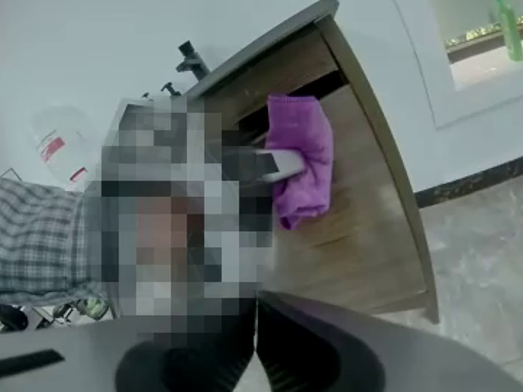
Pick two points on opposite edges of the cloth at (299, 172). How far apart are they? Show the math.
Real span ≈ 13.6 cm
Edge pixels: (299, 97), (299, 223)
Span in pixels = 223 − 97 = 126 px
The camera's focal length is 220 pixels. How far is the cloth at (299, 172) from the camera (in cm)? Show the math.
Distance = focal length × real span / span in pixels = 220 × 13.6 / 126 = 23.7 cm
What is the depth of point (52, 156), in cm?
96.3
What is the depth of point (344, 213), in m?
0.311
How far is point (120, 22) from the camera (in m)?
0.660
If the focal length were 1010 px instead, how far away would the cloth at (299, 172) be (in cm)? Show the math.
Distance = focal length × real span / span in pixels = 1010 × 13.6 / 126 = 109.0 cm
